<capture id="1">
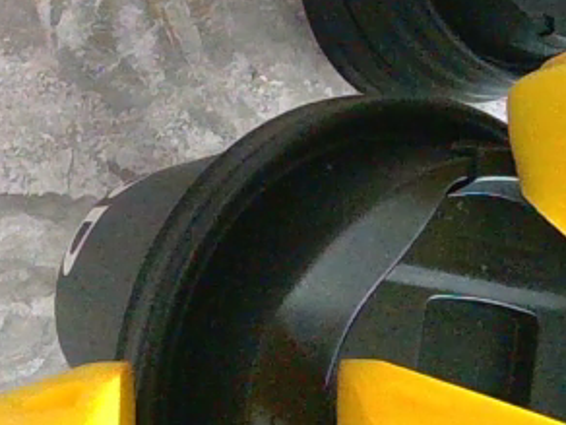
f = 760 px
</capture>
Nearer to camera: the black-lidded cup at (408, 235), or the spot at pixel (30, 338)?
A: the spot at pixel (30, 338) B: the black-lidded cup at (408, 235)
B: the black-lidded cup at (408, 235)
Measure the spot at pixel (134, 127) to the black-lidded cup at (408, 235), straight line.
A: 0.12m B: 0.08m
A: 0.12m
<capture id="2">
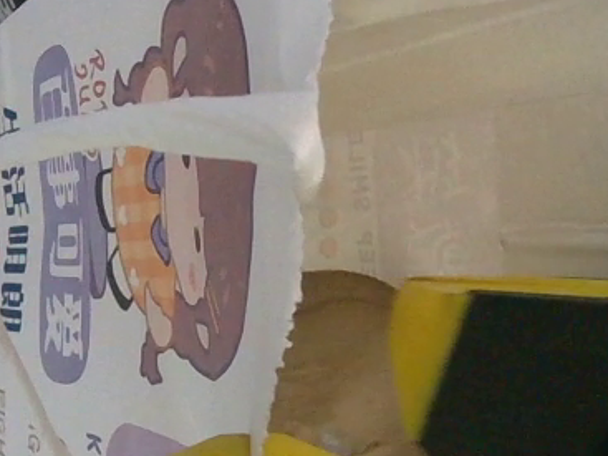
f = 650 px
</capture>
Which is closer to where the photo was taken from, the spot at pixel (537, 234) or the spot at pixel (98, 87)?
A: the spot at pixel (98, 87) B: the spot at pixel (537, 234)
A: the spot at pixel (98, 87)
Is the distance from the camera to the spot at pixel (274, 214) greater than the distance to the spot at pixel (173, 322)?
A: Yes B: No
B: No
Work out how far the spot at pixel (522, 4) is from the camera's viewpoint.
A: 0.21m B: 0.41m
A: 0.21m
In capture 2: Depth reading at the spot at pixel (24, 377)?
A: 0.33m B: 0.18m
B: 0.18m
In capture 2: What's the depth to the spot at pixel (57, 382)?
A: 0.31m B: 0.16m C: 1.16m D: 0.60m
B: 0.16m
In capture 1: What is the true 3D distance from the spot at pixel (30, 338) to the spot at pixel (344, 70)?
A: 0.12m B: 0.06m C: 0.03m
A: 0.12m
